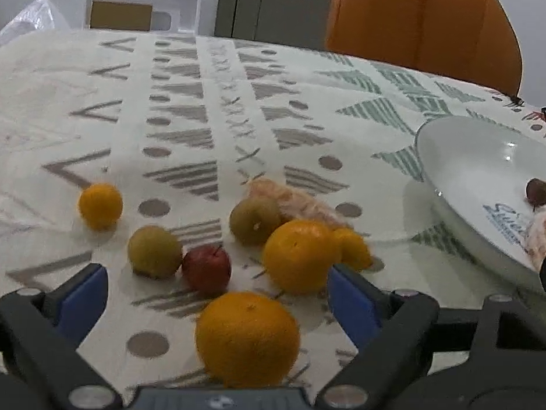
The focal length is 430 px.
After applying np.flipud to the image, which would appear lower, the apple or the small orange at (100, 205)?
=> The small orange
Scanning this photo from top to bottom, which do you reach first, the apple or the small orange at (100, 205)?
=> The small orange
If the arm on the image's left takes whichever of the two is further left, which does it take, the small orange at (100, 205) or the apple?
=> The small orange
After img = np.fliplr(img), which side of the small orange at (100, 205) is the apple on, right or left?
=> Left
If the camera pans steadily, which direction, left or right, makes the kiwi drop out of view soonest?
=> Right
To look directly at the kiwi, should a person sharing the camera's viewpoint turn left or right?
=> Left
